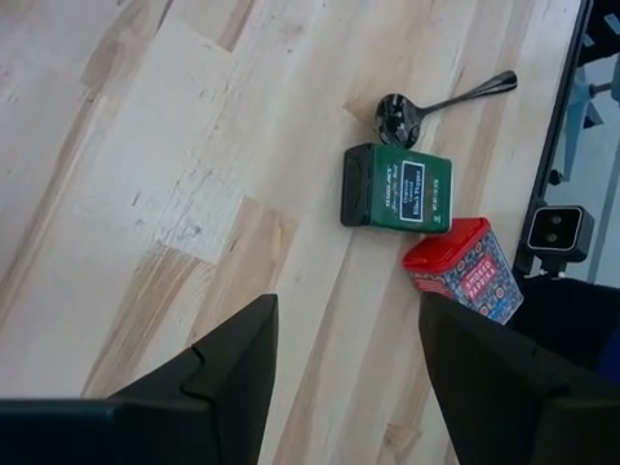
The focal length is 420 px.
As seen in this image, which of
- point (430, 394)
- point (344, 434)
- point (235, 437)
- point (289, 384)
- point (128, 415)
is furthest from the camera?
point (430, 394)

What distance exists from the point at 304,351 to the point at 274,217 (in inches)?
3.80

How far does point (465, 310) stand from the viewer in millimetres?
92

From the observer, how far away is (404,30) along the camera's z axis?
34.1 centimetres

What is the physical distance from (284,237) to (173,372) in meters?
0.222

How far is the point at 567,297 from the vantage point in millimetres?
376

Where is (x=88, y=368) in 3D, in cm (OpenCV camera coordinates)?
(-12.2, 7.5, 22.9)

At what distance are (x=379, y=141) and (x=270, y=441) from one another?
0.231 metres

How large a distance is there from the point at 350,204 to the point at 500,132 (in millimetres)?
198

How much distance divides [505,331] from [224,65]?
0.800ft

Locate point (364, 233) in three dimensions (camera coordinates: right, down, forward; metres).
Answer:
(0.042, 0.001, 0.319)

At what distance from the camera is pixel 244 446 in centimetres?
7.3

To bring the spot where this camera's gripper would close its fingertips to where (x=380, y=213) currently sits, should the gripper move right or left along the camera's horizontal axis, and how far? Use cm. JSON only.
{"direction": "right", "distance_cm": 3.8}

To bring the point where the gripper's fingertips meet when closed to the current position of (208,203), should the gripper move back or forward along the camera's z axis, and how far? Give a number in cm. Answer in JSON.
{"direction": "forward", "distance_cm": 15.3}

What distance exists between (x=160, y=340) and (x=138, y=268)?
45 millimetres

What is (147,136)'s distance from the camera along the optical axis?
0.245 m

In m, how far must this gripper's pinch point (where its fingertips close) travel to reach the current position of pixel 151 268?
0.171

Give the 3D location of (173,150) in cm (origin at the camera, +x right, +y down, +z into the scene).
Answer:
(-8.2, -4.9, 25.2)

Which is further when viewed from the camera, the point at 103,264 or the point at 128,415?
the point at 103,264

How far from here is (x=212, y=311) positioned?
262mm

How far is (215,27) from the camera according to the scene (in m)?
0.265

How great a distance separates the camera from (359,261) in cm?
31.6

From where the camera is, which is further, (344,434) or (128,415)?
(344,434)

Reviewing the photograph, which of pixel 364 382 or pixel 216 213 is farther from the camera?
pixel 364 382

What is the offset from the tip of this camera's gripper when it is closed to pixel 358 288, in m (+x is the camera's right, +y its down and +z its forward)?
(0.025, 0.022, 0.206)

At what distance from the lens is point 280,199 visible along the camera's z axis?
0.286m

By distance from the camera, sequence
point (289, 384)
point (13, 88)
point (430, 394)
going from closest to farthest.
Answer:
point (13, 88), point (289, 384), point (430, 394)
